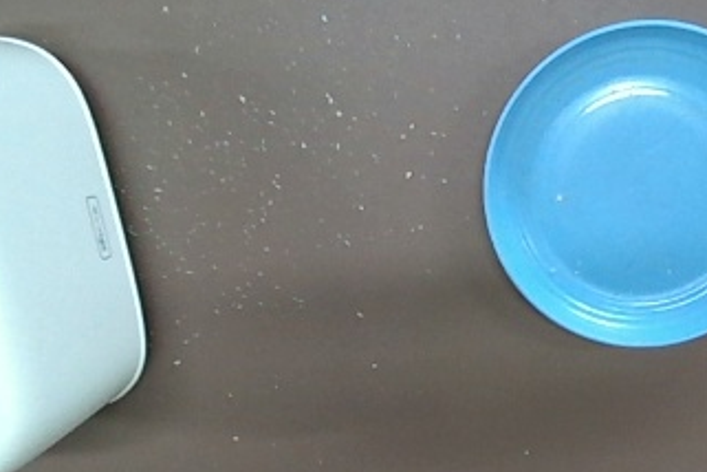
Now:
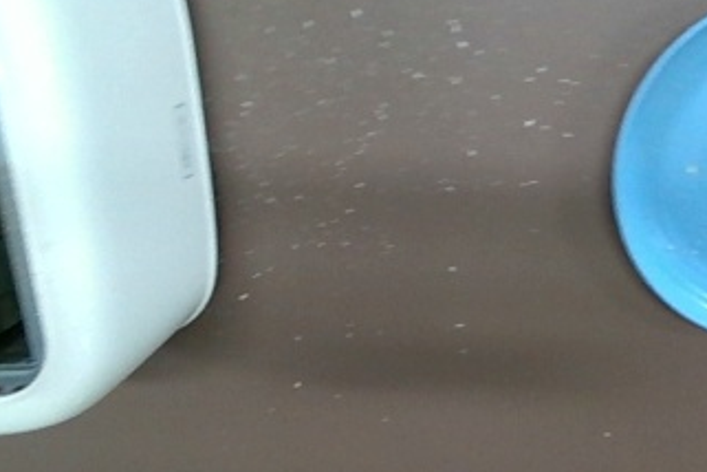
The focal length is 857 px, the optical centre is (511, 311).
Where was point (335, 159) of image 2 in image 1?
[242, 229]
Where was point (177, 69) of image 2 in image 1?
[86, 166]
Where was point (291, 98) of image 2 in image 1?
[196, 179]
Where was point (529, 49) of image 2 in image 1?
[398, 110]
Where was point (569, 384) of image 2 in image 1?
[483, 409]
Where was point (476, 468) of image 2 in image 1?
out of view
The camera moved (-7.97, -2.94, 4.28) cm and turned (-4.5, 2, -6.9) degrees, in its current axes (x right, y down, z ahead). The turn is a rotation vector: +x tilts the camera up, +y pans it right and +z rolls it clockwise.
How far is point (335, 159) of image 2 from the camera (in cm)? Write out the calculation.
In image 1: (242, 229)
Lens distortion: small
Corrected for the turn = (242, 229) rotated by (4.5, -2, 6.9) degrees = (222, 125)
Disparity in x = 222 − 335 = -113 px
Pixels from centre = 222 − 511 = -289 px
Depth = (focal length × move right − pixels from centre × move ahead) ÷ disparity = (857 × (-7.97) − (-289) × 4.28) ÷ (-113) = (-6830.29 − (-1236.92)) ÷ (-113) = -5593.37 ÷ (-113) = 49.5 cm
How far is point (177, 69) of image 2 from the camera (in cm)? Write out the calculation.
In image 1: (86, 166)
Lens distortion: small
Corrected for the turn = (86, 166) rotated by (4.5, -2, 6.9) degrees = (65, 38)
Disparity in x = 65 − 177 = -112 px
Pixels from centre = 65 − 511 = -446 px
Depth = (focal length × move right − pixels from centre × move ahead) ÷ disparity = (857 × (-7.97) − (-446) × 4.28) ÷ (-112) = (-6830.29 − (-1908.88)) ÷ (-112) = -4921.41 ÷ (-112) = 43.9 cm
